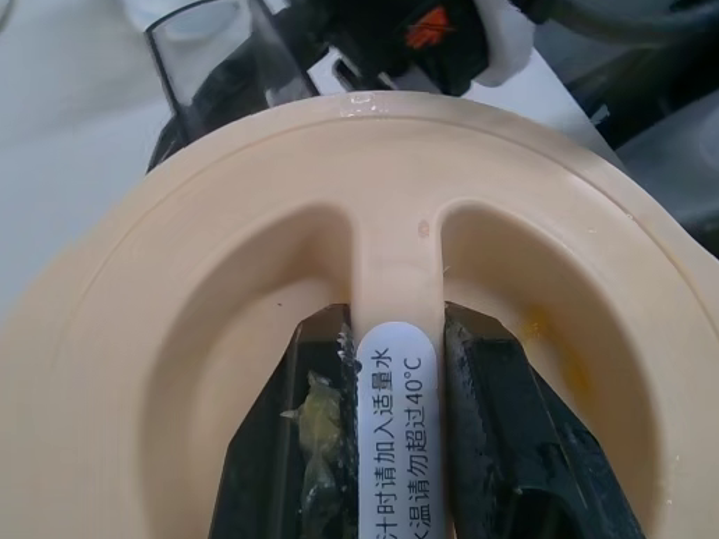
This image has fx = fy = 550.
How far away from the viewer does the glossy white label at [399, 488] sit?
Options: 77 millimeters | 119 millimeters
77 millimeters

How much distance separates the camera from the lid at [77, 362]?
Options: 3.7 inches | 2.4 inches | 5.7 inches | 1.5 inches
3.7 inches

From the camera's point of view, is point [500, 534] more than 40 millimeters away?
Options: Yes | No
Yes

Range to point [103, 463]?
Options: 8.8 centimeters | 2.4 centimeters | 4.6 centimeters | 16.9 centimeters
8.8 centimeters

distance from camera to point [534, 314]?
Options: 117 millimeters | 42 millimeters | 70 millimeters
117 millimeters

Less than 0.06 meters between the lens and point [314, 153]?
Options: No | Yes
No

